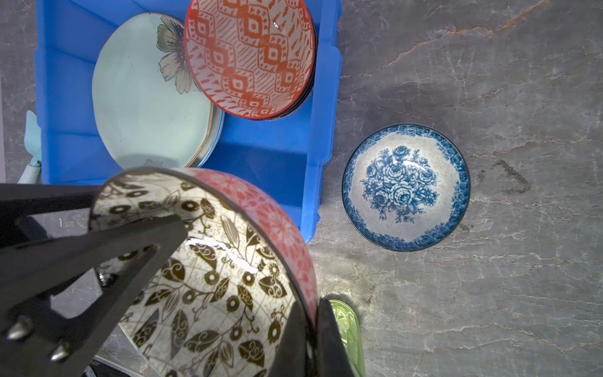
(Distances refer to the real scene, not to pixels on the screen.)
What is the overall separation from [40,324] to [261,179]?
0.774 feet

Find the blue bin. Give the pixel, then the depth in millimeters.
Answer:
[268, 156], 312 millimeters

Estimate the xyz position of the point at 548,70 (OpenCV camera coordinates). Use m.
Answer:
(0.249, -0.112, 0.220)

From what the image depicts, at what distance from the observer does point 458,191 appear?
0.215 m

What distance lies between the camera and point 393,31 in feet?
0.845

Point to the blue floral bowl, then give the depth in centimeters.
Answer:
(406, 186), 26.3 centimeters

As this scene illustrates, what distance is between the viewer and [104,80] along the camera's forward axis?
32.4 cm

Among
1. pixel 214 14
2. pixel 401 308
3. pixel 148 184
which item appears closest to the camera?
pixel 148 184

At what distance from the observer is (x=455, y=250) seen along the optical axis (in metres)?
0.263

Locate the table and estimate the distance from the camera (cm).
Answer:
[508, 305], 25.3 cm

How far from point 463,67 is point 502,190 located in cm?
13.2

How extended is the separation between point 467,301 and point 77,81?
1.847 feet

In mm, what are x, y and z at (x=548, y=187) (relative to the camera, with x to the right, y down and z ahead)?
(258, -1, 231)

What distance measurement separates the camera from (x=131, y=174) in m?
0.098

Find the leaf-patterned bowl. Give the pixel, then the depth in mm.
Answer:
(208,287), 149 mm

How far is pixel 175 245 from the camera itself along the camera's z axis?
0.134 m

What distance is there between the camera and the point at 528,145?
0.760ft

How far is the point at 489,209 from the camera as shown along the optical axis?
0.249 m

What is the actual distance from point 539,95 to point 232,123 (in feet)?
1.162

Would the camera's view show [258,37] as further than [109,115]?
No

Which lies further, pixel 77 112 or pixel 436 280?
pixel 77 112
